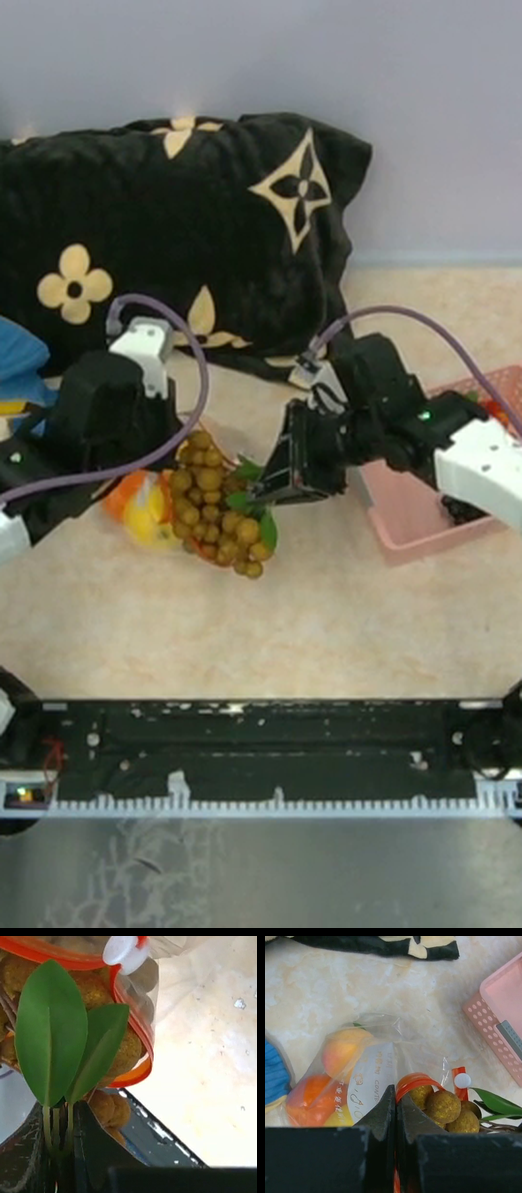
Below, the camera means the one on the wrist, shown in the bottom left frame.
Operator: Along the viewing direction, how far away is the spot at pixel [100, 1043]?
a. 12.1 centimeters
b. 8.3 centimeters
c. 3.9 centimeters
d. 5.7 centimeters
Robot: a.
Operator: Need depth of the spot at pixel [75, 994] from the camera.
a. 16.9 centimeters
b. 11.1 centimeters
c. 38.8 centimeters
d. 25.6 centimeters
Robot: b.
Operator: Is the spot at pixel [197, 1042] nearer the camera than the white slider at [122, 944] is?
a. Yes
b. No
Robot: b.
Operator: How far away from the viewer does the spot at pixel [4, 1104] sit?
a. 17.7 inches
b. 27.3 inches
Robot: b.
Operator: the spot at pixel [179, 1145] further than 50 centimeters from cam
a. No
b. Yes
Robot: a.
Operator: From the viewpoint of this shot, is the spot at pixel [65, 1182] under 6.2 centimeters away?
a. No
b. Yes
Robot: a.
